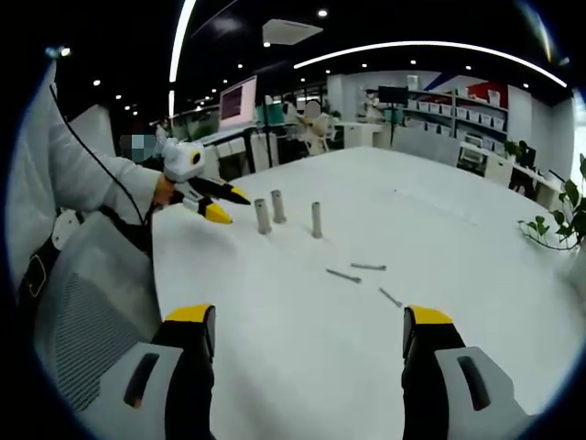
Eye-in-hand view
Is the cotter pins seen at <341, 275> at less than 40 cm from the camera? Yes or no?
yes

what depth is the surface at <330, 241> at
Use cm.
32.5 cm

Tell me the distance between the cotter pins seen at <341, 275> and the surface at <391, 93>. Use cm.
403.6 cm

